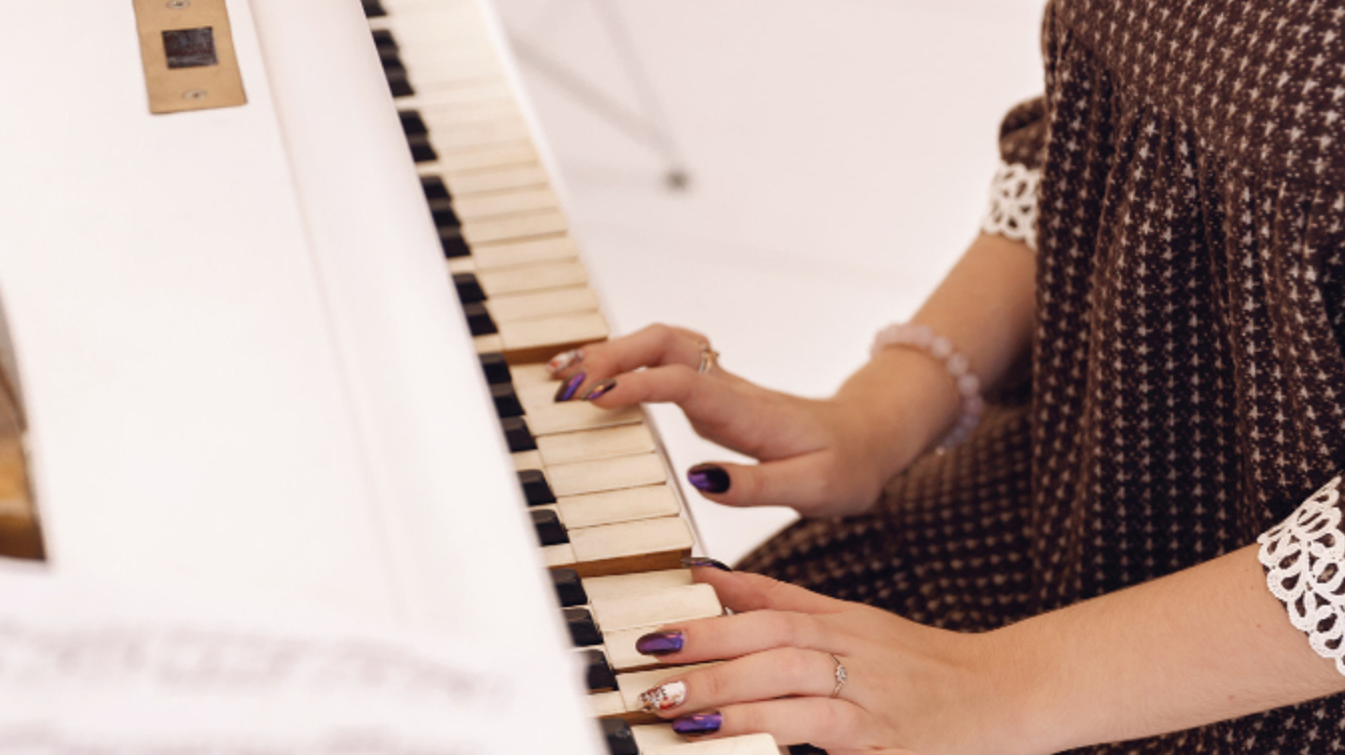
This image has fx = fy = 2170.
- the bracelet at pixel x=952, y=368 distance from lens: 1.070m
